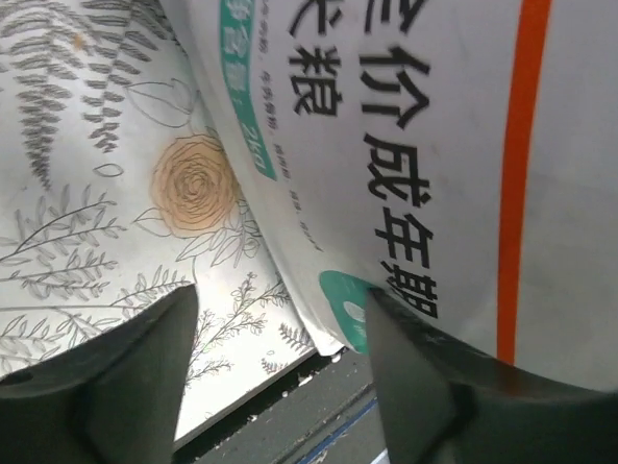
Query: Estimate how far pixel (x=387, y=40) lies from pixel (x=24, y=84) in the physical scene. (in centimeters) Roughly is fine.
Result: about 10 cm
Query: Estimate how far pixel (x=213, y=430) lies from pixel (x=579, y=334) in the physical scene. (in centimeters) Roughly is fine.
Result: about 18 cm
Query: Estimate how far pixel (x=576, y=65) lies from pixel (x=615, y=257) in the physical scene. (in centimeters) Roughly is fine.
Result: about 4 cm
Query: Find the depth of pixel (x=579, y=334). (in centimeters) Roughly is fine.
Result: about 10 cm
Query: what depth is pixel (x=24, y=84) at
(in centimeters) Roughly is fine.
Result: about 13 cm
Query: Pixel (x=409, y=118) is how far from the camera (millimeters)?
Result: about 95 mm
